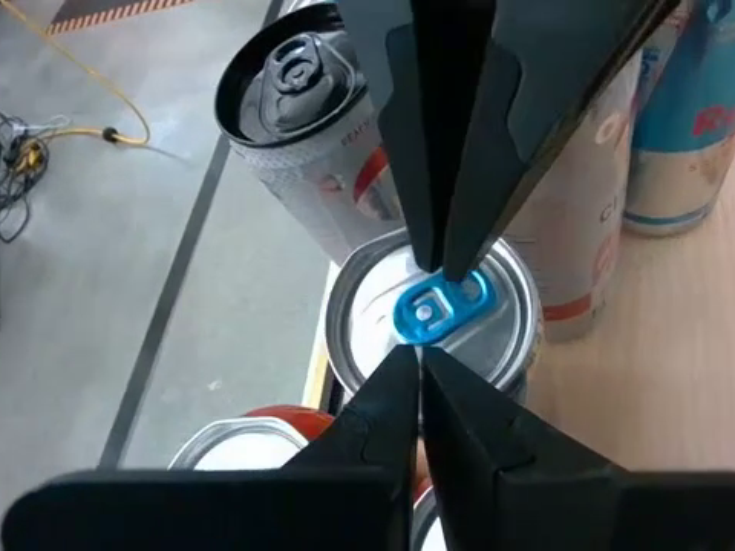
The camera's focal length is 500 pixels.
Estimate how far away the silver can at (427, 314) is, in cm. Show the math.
Real size ~ 5.2 cm
Edge pixels: (326, 309), (541, 321)
Apparent size = sqrt((541 - 326)**2 + (321 - 309)**2) = 215 px
Depth = focal length * real size / apparent size = 500 * 5.2 / 215 = 12.1 cm
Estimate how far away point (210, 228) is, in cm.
164.8
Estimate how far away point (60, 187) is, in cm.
209.7
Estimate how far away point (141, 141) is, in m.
2.023
